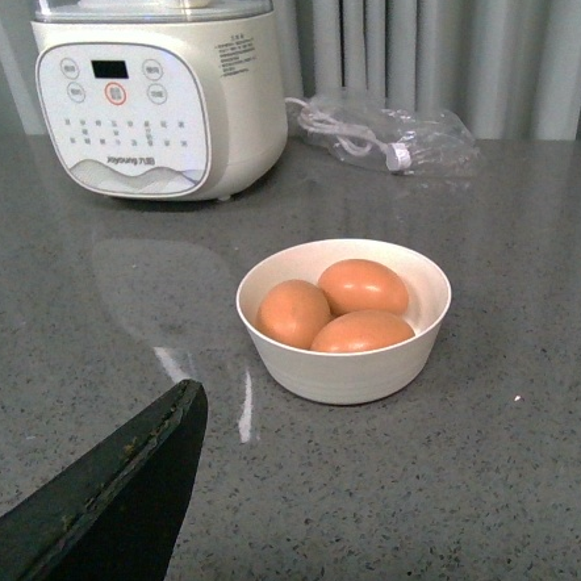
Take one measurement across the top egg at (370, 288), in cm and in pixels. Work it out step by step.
True span ~ 5.3 cm
Opposite edges: (318, 287), (406, 289)
Span in pixels = sqrt((406 - 318)**2 + (289 - 287)**2) = 88 px
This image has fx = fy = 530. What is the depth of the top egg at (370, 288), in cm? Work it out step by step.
Distance from the camera = focal length * true span / span in pixels = 530 * 5.3 / 88 = 31.9 cm
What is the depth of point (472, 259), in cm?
41.7
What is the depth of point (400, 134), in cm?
59.3
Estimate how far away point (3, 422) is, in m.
0.272
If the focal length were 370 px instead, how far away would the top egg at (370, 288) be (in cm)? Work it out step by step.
Distance from the camera = focal length * true span / span in pixels = 370 * 5.3 / 88 = 22.3 cm
